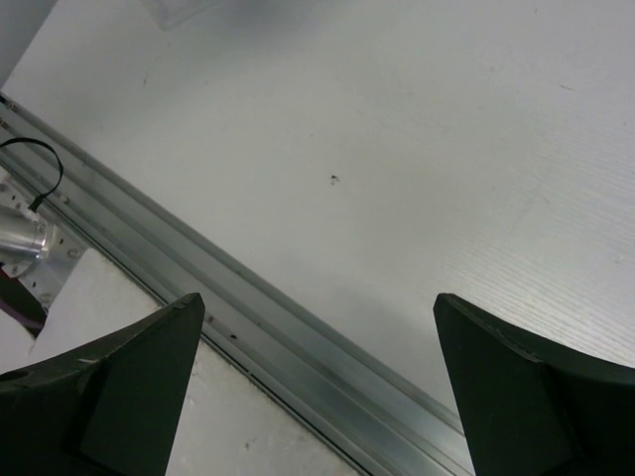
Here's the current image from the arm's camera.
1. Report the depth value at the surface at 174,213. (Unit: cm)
approximately 42.1 cm
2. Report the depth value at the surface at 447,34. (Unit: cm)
approximately 36.0 cm
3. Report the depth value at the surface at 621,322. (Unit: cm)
approximately 26.8 cm
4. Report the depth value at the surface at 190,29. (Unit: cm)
approximately 47.6 cm
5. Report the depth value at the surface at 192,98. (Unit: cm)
approximately 44.8 cm
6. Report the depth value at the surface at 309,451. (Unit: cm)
approximately 31.5 cm
